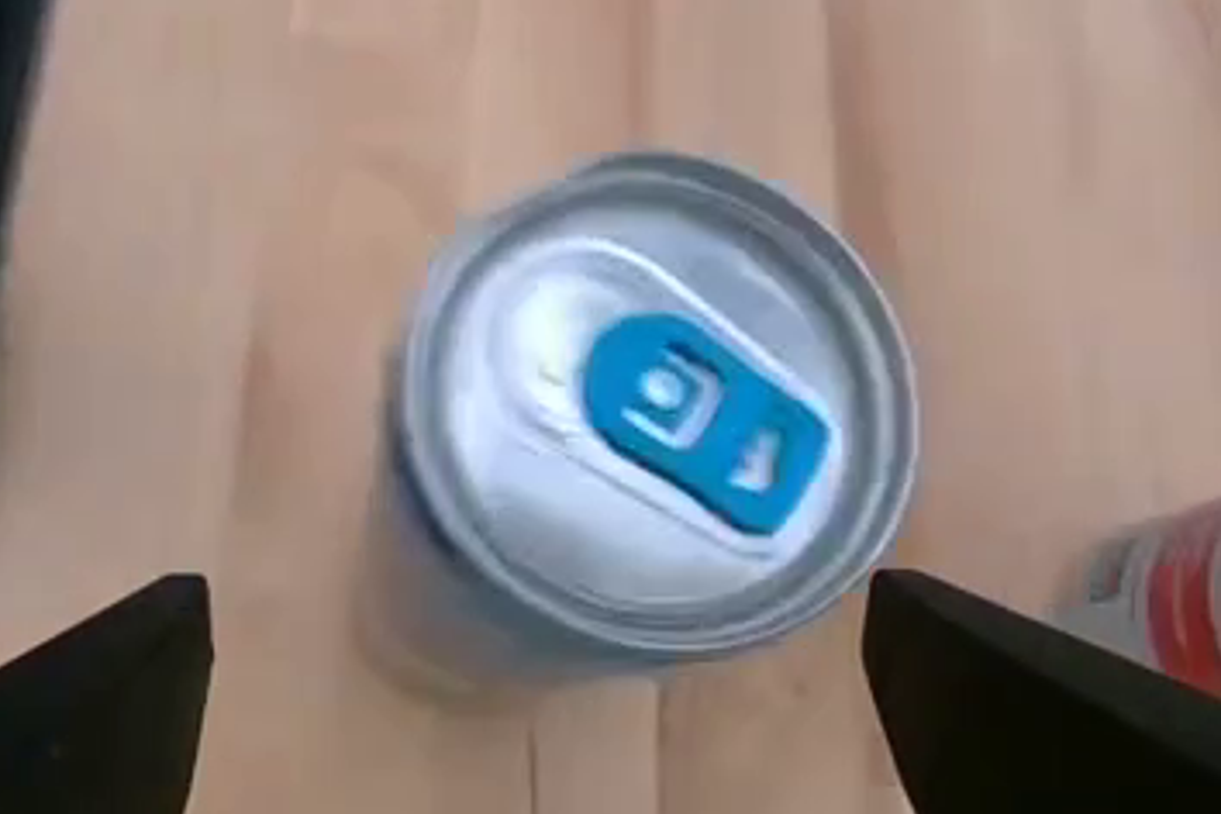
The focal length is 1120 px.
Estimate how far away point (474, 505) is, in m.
0.100
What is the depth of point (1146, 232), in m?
0.275
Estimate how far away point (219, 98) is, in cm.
26.4
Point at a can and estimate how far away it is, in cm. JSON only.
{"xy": [650, 394], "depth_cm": 10.1}
